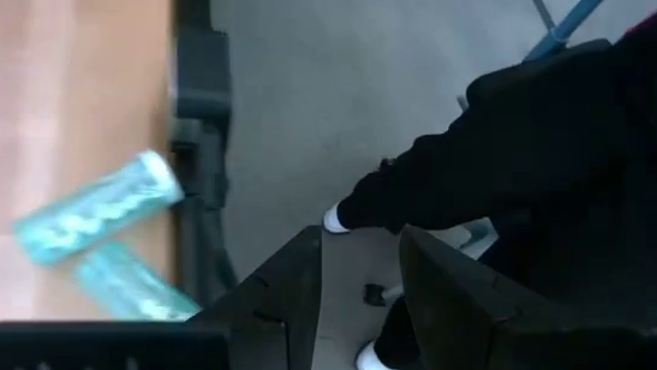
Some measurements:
| closer to viewer the spot at (341, 23) vs the spot at (543, 18) | the spot at (341, 23) |
| depth to the spot at (65, 216) | 0.16 metres |
| camera depth of the spot at (382, 125) | 1.15 metres |
